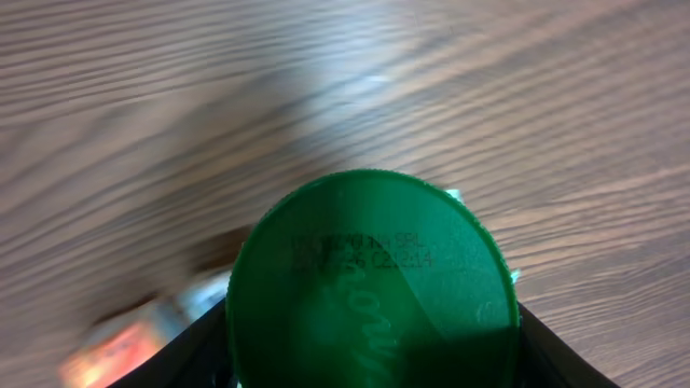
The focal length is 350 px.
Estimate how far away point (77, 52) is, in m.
0.180
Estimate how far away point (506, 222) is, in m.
0.240
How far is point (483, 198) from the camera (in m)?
0.233
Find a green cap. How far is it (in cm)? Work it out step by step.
Pixel: (372, 303)
Edges: (232, 279), (510, 279)
Size in the image = 510 − 232 = 278 px
Physical size ≈ 6.0 cm
Depth = focal length × physical size / size in the image = 350 × 6.0 / 278 = 7.6 cm
